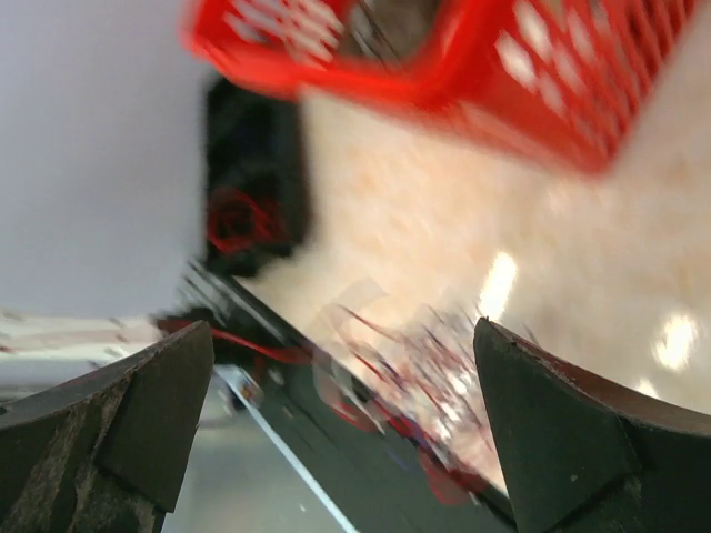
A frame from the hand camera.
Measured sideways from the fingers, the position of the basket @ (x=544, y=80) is 9.9 cm right.
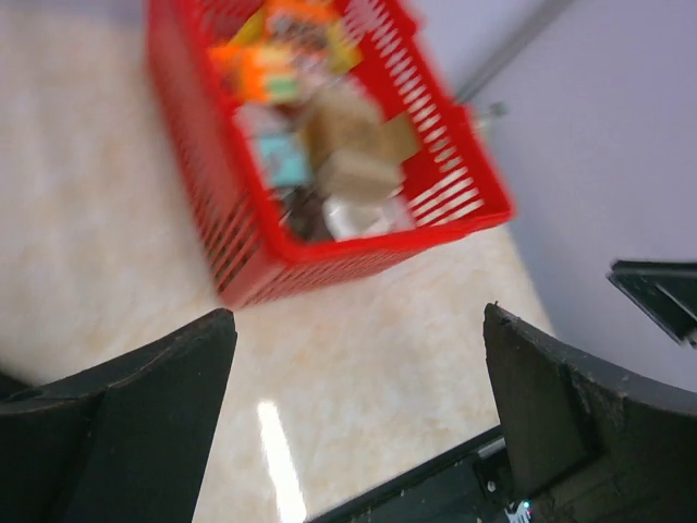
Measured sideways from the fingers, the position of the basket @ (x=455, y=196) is 12.5 cm right.
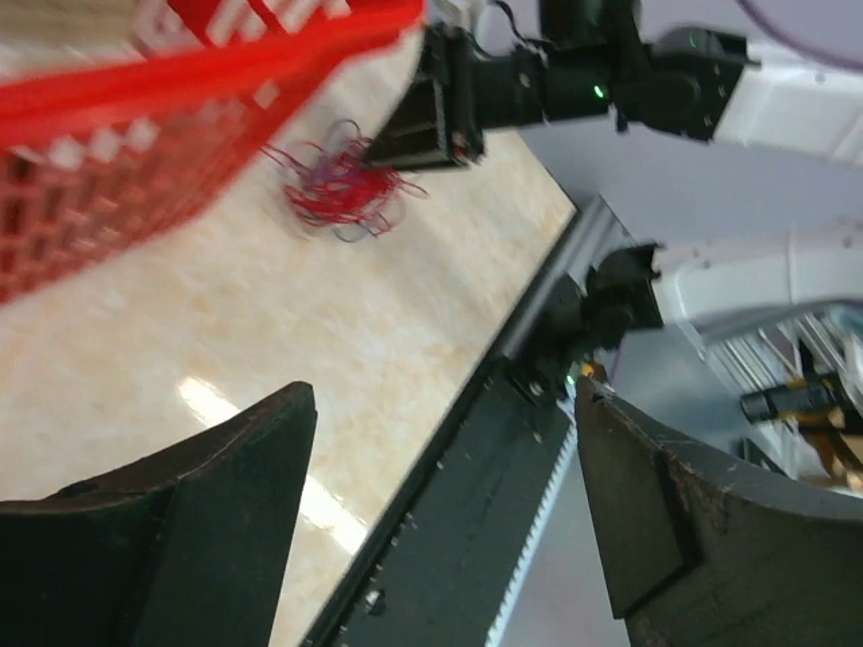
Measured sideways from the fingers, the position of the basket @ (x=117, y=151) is 12.9 cm left.
